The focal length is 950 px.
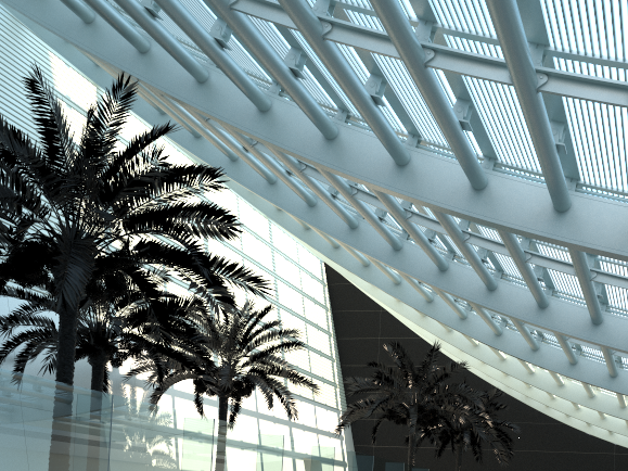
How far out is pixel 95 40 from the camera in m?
13.2

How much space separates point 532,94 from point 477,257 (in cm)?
735

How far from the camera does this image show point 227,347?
24.0 m

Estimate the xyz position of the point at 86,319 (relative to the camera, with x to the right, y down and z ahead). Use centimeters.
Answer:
(-450, 165, 1903)

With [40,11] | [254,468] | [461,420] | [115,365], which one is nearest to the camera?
[40,11]

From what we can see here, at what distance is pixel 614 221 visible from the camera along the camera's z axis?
1023 centimetres

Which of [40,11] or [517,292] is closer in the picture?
[40,11]

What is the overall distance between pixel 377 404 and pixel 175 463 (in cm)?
1618

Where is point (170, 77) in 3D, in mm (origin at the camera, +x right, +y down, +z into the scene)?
(-1768, -1883, 12669)

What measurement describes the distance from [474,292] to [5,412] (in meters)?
9.24

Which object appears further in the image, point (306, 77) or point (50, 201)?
point (50, 201)

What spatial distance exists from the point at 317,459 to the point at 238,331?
7467 mm

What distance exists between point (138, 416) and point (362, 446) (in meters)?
31.0

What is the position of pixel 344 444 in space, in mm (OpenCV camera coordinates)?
(1316, 9042, 41058)

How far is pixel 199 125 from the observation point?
17728 millimetres

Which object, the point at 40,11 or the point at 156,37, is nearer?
the point at 156,37

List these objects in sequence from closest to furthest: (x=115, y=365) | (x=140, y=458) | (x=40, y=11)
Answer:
1. (x=140, y=458)
2. (x=40, y=11)
3. (x=115, y=365)

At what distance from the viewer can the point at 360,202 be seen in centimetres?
1525

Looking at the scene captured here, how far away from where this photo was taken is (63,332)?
12.9 meters

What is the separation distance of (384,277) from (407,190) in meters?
12.9

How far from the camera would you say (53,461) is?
34.5 feet

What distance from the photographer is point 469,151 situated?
992cm

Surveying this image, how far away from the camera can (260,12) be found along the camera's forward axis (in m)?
8.89
